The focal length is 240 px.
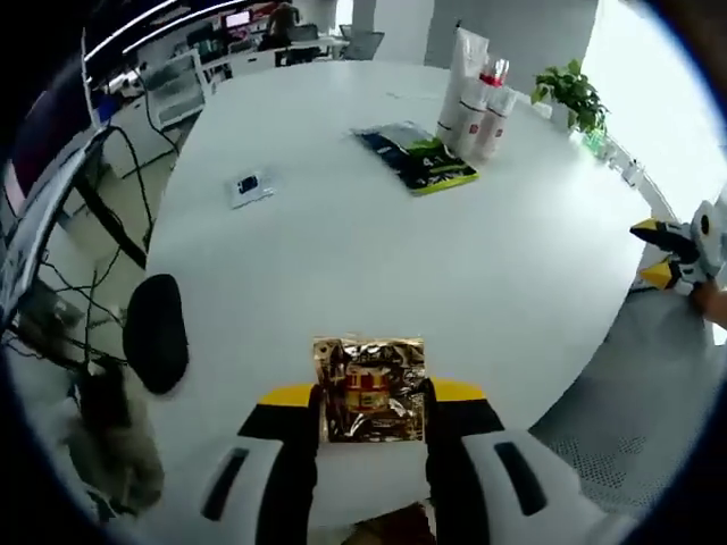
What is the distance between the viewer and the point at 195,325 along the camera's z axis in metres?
0.15

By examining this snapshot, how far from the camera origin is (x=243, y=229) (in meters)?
0.20

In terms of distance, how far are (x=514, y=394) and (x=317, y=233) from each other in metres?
0.21

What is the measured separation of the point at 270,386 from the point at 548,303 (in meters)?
0.26

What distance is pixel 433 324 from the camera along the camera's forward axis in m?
0.17

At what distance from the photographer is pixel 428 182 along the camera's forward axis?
0.25 metres

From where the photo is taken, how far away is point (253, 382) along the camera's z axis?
0.449ft

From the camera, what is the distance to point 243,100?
0.40 metres

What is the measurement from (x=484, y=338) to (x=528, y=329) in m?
0.05

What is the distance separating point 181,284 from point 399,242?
0.654ft

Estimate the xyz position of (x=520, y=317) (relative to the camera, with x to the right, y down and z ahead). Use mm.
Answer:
(137, 40, 180)

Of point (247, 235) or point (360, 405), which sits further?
point (247, 235)

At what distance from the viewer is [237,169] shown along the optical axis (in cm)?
24.6

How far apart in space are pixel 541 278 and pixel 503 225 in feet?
0.24

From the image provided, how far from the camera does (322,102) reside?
1.225ft

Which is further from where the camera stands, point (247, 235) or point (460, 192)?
point (460, 192)

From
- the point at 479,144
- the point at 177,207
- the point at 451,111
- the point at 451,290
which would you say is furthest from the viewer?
the point at 479,144

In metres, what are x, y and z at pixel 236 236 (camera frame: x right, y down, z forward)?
(-0.119, -0.033, 0.194)

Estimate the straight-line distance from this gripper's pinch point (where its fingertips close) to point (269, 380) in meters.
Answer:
0.07

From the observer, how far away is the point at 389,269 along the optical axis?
191 mm

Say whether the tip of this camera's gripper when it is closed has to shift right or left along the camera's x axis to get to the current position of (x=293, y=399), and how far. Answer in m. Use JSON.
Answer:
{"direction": "left", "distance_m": 0.028}

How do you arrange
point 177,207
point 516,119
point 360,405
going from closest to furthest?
point 360,405
point 177,207
point 516,119

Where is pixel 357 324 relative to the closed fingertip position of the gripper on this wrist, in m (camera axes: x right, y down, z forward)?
(-0.005, -0.014, 0.042)

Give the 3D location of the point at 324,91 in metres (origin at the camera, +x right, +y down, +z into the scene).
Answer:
(-0.097, -0.405, 0.418)

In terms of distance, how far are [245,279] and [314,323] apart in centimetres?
6.7

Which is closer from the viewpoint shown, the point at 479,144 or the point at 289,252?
the point at 289,252

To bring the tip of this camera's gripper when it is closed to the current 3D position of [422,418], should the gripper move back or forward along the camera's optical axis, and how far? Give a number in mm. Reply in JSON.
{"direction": "back", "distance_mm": 27}
